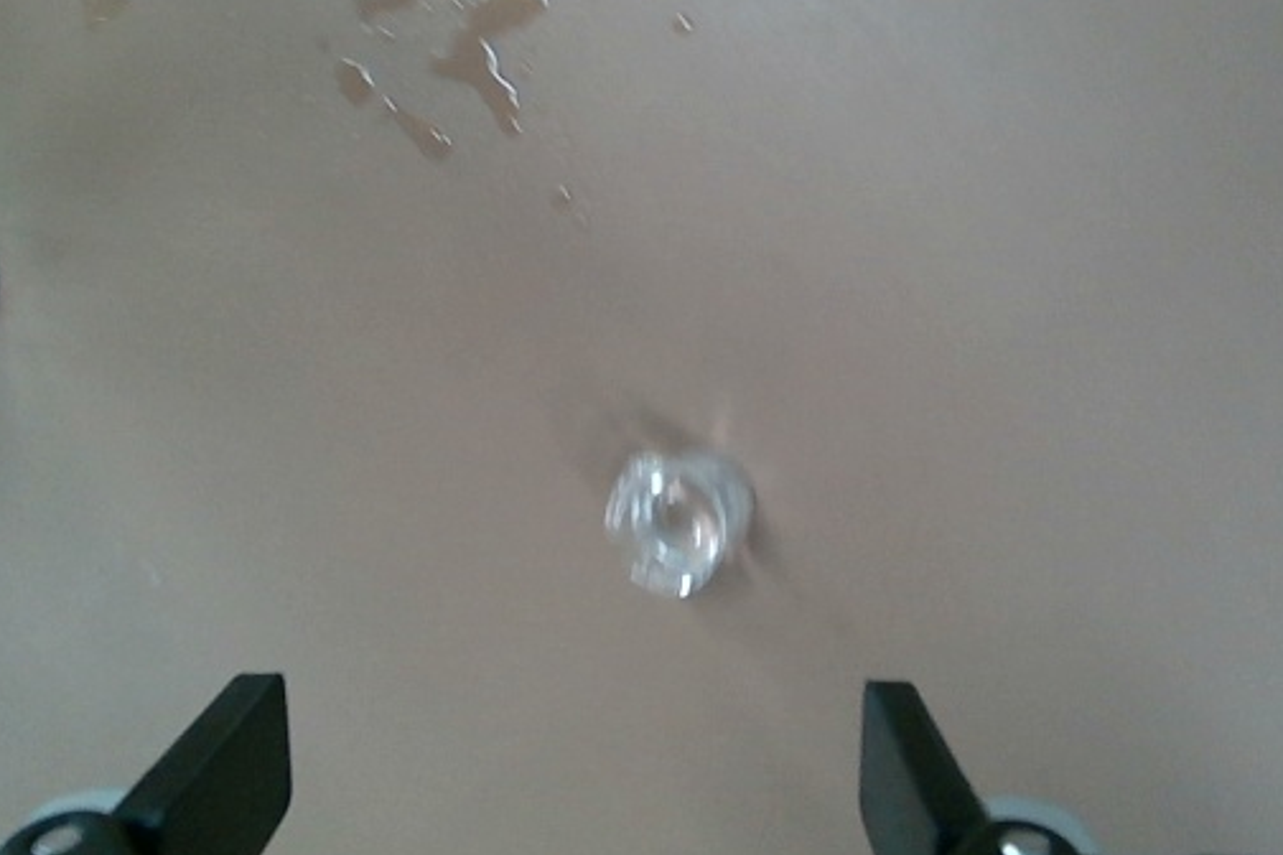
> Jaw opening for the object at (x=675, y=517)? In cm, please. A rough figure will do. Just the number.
7
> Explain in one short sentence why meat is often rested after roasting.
Resting helps the meat keep more of its juices when it is sliced.
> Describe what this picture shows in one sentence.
A small, clear, ring-like object sits on a plain grayish-beige surface with some wet drops near the top, and two dark gripper fingers are visible at the bottom.
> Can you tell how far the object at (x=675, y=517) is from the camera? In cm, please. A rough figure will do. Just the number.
43
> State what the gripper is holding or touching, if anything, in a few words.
Nothing; it is open and empty.
